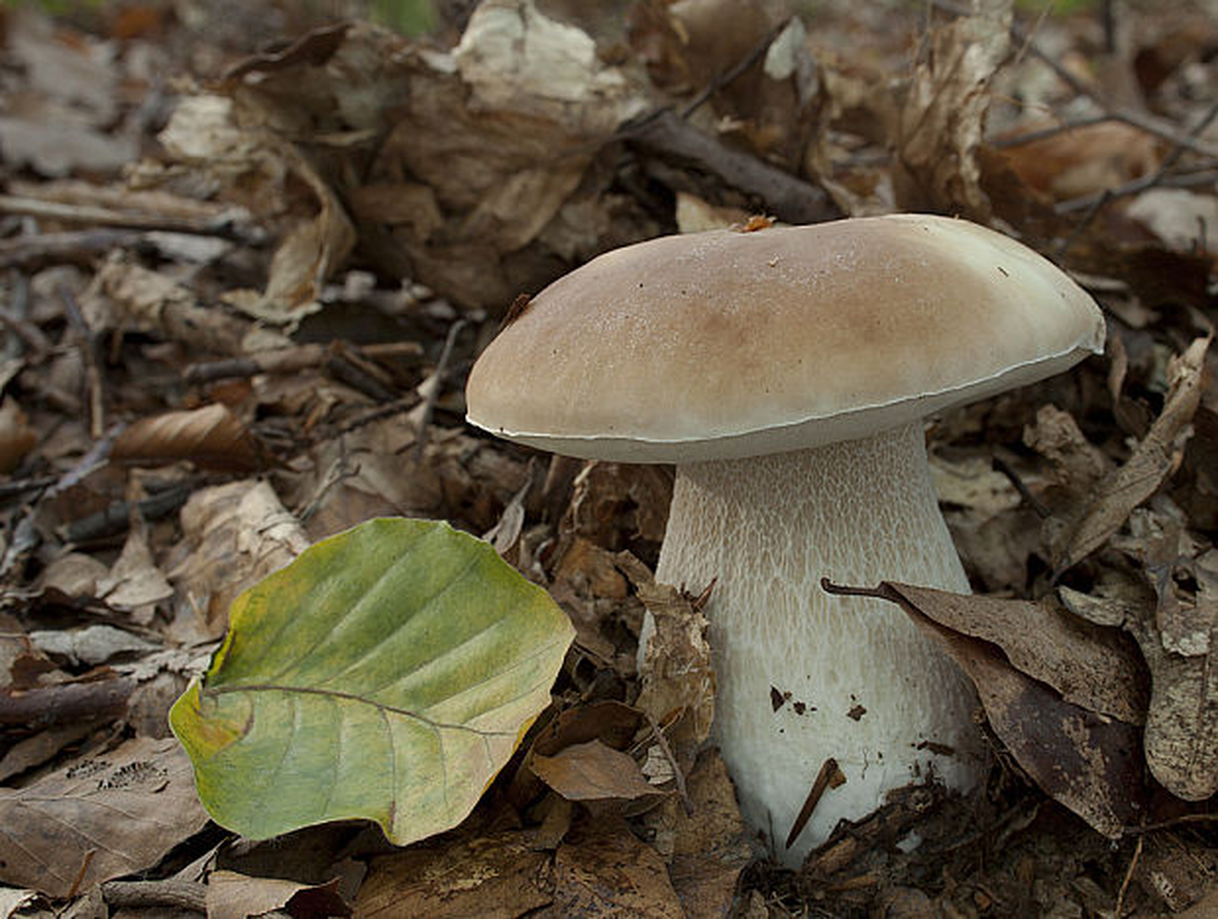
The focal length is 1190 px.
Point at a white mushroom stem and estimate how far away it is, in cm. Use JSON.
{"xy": [822, 633], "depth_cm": 23.1}
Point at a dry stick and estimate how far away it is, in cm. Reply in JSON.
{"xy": [735, 167], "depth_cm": 34.6}
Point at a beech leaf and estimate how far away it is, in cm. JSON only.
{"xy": [370, 684], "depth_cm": 21.3}
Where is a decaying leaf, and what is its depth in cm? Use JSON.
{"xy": [1040, 721], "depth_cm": 21.8}
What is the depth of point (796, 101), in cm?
34.8
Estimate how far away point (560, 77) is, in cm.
34.3
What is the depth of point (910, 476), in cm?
24.0
